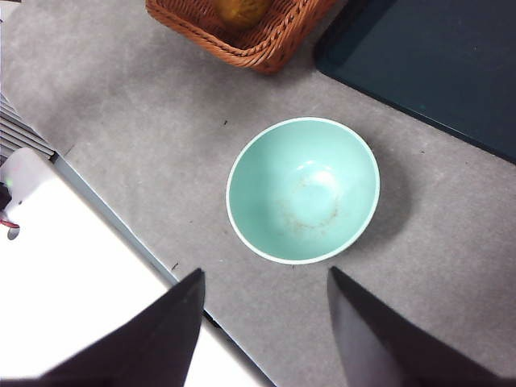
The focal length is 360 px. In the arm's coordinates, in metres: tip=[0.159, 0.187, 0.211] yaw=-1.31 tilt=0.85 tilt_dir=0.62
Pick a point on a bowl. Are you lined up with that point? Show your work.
Bowl: at (303, 189)
Going straight down, the gripper lands at: (353, 322)
Gap right in the image ~ -0.032 m
Gap up in the image ~ 0.114 m
Image right, in the arm's axes = (cos(yaw), sin(yaw)) = (cos(-1.31), sin(-1.31)) = (0.258, -0.966)
Image up, in the arm's axes = (-sin(yaw), cos(yaw)) = (0.966, 0.258)
Move = gap right * image right + gap up * image up = -0.032 * (0.258, -0.966) + 0.114 * (0.966, 0.258) = (0.102, 0.060) m
New position = tip + move = (0.159, 0.187) + (0.102, 0.060) = (0.261, 0.247) m
Length of the move = sqrt(0.102**2 + 0.060**2) = 0.118 m
Lined up (within 0.02 m)? 0.118 >= 0.02, so no
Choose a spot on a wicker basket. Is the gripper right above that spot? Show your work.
Wicker basket: at (262, 48)
Going straight down, the gripper lands at: (353, 322)
Gap right in the image ~ -0.048 m
Gap up in the image ~ 0.226 m
Image right, in the arm's axes = (cos(yaw), sin(yaw)) = (cos(-1.31), sin(-1.31)) = (0.258, -0.966)
Image up, in the arm's axes = (-sin(yaw), cos(yaw)) = (0.966, 0.258)
Move = gap right * image right + gap up * image up = -0.048 * (0.258, -0.966) + 0.226 * (0.966, 0.258) = (0.206, 0.105) m
New position = tip + move = (0.159, 0.187) + (0.206, 0.105) = (0.365, 0.292) m
Length of the move = sqrt(0.206**2 + 0.105**2) = 0.231 m
Lined up (within 0.02 m)? 0.231 >= 0.02, so no
